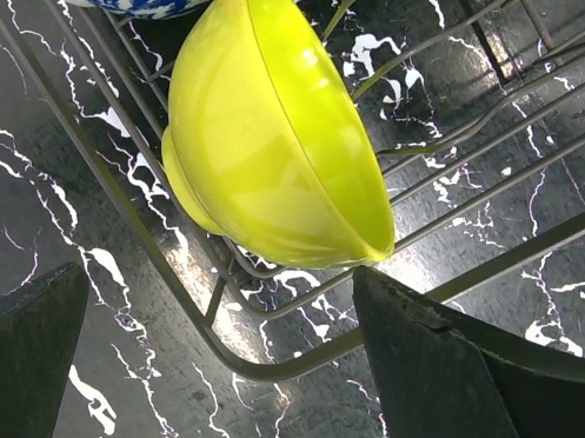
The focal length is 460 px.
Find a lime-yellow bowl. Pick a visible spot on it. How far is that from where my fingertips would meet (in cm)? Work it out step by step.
Where the fingertips would meet: pixel (221, 274), depth ≈ 14.9 cm
Lime-yellow bowl: pixel (271, 164), depth ≈ 12.3 cm
Forward = object depth - fingertip depth = 12.3 - 14.9 = -2.6 cm
Right of the fingertips ≈ 1.4 cm
Down from the fingertips ≈ -3.3 cm
Distance = √(forward² + right² + down²) = √((-2.6)² + 1.4² + (-3.3)²) = 4.4 cm
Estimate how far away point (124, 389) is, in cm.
27.3
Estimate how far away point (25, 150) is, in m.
0.252
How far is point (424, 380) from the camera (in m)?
0.097
